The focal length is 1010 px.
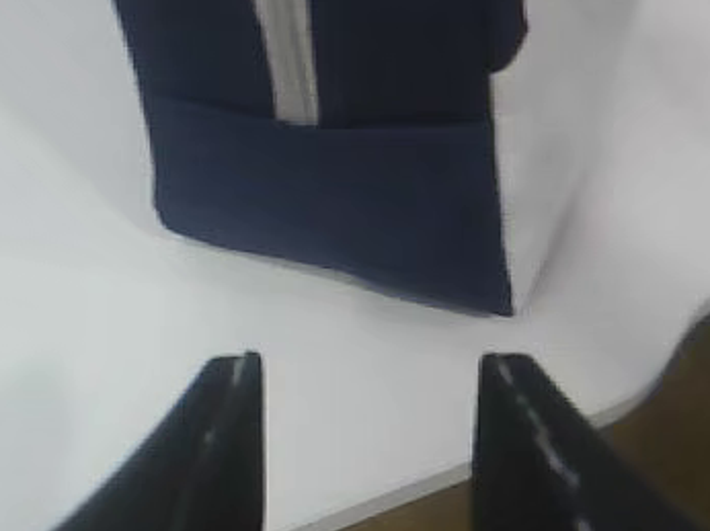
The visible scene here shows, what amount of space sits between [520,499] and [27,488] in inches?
10.82

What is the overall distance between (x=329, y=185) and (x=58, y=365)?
12.4cm

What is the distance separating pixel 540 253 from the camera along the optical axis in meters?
0.341

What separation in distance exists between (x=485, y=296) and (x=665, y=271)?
75 millimetres

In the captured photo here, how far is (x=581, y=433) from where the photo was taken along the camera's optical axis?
9.9 cm

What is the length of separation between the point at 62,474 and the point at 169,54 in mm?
147

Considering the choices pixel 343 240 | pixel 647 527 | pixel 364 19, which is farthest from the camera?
pixel 343 240

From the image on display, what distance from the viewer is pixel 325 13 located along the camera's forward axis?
24.5cm

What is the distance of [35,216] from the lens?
392mm

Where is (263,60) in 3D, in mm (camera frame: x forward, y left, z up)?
(266, 24, 55)

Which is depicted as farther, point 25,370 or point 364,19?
point 25,370

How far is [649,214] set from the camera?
1.254 ft

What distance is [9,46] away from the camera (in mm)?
438

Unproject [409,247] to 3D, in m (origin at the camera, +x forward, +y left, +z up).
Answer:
(0.327, -0.018, 0.006)

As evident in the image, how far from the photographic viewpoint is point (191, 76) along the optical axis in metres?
0.283

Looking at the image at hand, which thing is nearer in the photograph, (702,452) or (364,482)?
(364,482)

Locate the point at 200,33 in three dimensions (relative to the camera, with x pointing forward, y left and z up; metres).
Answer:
(0.267, 0.042, 0.062)

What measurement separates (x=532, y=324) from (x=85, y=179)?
0.600 ft

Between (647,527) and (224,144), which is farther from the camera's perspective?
(224,144)

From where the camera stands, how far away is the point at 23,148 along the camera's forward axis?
409mm

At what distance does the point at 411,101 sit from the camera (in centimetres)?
27.2

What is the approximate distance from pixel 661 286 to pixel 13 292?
0.236 meters

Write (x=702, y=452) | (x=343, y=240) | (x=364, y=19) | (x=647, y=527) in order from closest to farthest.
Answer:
(x=647, y=527), (x=364, y=19), (x=343, y=240), (x=702, y=452)
